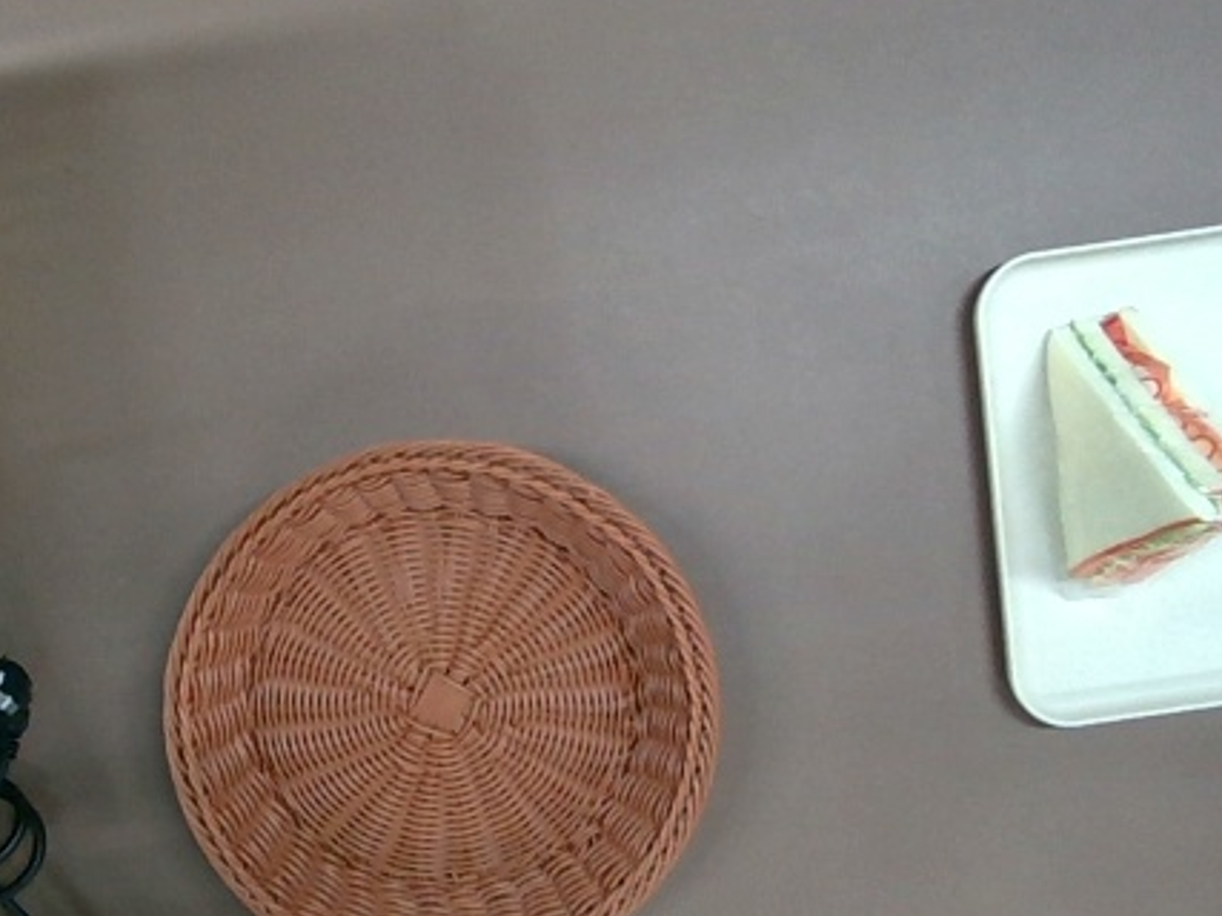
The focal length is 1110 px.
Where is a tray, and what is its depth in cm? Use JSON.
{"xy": [1169, 656], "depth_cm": 62.8}
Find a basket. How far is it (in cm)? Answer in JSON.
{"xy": [445, 705], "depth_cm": 62.7}
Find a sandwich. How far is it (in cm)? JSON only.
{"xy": [1140, 442], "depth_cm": 54.4}
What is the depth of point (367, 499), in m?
0.597
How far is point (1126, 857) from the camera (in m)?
0.642
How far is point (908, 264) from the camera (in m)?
0.610
